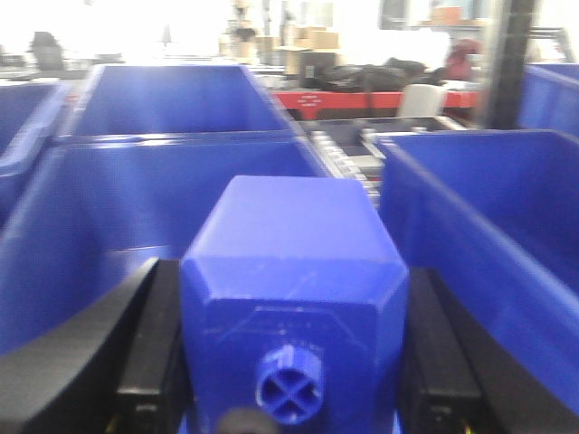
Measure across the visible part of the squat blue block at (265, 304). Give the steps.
Actual size ≈ 4.3 cm
Edges: (181, 304), (404, 304)
Apparent size = 404 - 181 = 223 px
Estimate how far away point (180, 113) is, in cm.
101.3
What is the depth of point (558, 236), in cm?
74.5
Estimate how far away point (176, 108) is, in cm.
100.8
